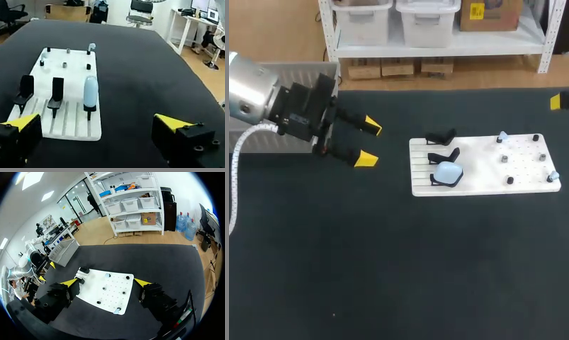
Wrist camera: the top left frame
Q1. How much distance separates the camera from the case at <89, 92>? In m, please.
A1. 0.247 m

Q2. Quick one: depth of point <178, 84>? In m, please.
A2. 0.411 m

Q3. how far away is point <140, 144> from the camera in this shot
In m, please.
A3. 0.242 m

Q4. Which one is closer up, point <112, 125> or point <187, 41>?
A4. Point <112, 125>

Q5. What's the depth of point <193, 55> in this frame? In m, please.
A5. 2.577 m

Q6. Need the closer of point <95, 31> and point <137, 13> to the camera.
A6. Point <95, 31>

